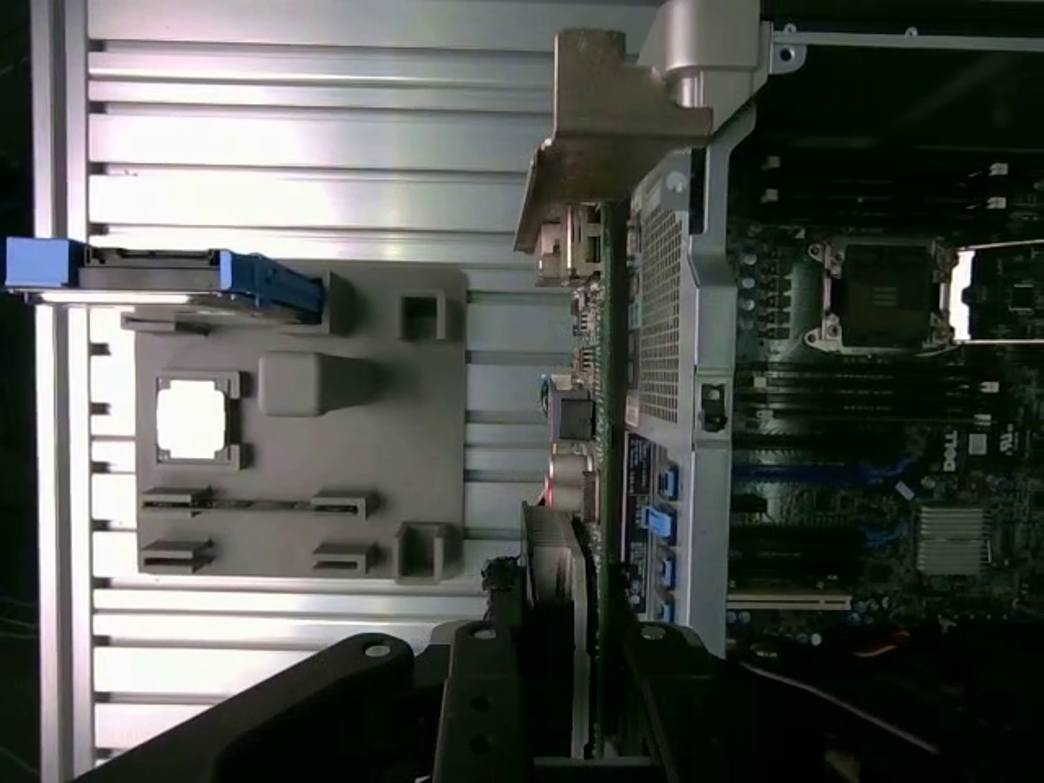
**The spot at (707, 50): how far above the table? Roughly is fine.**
~0.17 metres.

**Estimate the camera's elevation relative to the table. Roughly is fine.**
~0.43 metres.

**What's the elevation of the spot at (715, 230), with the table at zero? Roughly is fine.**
~0.15 metres.

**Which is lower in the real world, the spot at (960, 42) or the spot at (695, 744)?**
The spot at (960, 42).

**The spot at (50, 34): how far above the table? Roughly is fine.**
~0.00 metres.

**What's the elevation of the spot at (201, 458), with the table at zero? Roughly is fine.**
~0.02 metres.

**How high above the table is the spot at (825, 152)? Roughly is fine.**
~0.02 metres.

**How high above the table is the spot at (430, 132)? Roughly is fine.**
~0.00 metres.

